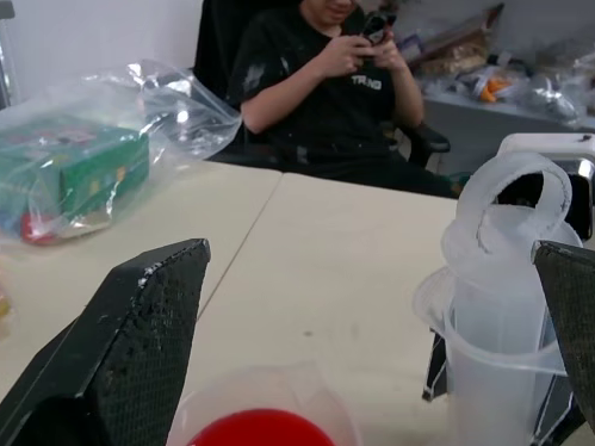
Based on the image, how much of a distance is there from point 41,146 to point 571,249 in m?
0.538

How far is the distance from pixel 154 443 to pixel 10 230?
51.6 centimetres

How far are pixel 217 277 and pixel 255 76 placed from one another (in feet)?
2.425

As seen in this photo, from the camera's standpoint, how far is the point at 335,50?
3.434ft

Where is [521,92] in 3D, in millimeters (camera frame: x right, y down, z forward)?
(694, -405, 1409)

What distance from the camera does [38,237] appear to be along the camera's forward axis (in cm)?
49.6

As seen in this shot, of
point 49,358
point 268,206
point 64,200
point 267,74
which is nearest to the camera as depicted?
point 49,358

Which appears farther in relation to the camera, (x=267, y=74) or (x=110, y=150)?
(x=267, y=74)

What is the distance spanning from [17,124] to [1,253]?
0.154 meters

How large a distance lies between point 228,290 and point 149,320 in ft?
1.329

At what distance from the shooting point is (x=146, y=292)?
7.3 cm

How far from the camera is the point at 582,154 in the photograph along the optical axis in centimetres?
18.0

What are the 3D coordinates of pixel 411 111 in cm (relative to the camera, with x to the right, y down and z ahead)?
(28.6, -27.8, 115.6)

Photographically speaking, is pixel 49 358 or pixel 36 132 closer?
pixel 49 358

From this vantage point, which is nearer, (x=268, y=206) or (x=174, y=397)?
(x=174, y=397)

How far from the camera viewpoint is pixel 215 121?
2.234ft

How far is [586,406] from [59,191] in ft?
1.670

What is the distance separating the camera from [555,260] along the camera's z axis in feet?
0.305

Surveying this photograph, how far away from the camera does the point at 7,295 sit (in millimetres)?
406

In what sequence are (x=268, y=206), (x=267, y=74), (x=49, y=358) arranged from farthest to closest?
(x=267, y=74)
(x=268, y=206)
(x=49, y=358)

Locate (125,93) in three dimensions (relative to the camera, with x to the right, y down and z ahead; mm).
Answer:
(-217, -164, 607)

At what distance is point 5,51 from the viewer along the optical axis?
0.797 metres

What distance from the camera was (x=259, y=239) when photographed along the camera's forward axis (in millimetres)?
562
